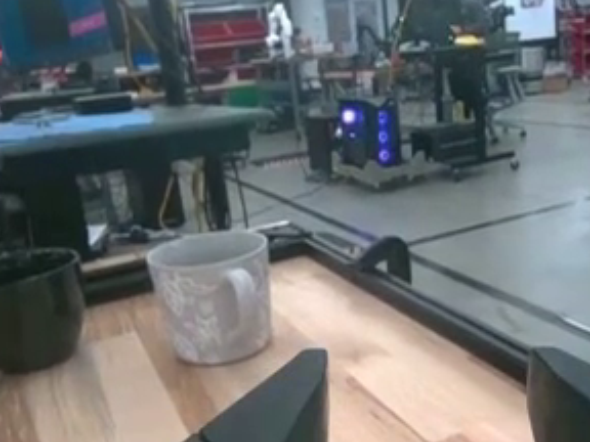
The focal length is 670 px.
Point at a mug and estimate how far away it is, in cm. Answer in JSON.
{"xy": [209, 271], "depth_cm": 53.0}
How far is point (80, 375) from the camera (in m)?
0.57
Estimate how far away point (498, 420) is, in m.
0.45
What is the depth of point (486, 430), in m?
0.44
